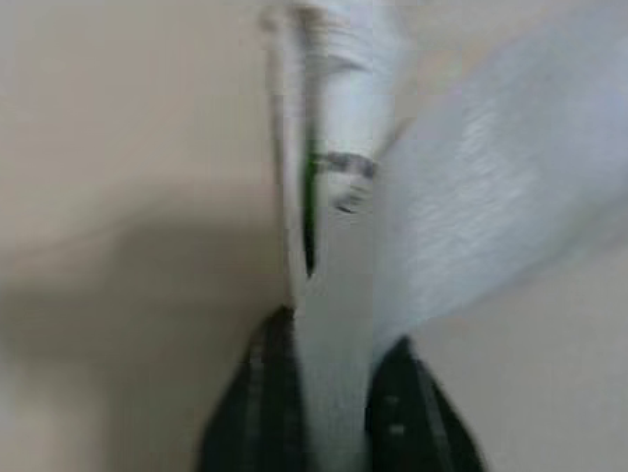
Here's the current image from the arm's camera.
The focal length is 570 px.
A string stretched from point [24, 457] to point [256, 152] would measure 7 centimetres.
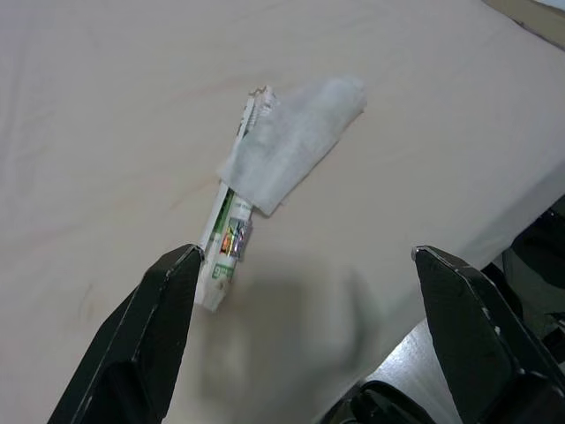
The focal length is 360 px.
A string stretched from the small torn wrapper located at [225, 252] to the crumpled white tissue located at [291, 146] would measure 8 centimetres.
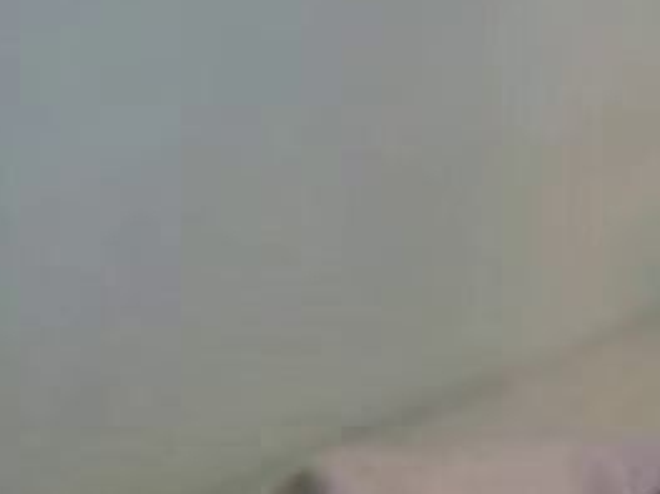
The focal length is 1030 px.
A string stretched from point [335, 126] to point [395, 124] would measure 6 centimetres.
